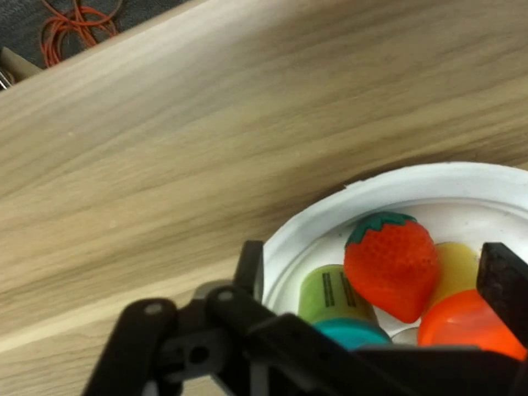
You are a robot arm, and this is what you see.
[request] Reading the photo left to right like a line of English text, do you come to the red strawberry located at (391, 263) after or before the photo's centre?
Options: before | after
[reply] after
[request] Sliding the orange lid straight sideways out of the frame, which way is the longer trip, right or left?
Options: right | left
[reply] left
[request] To drag the red strawberry located at (391, 263) away from the centre of the photo, which way should it be pulled, right or left?
Options: left | right
[reply] right
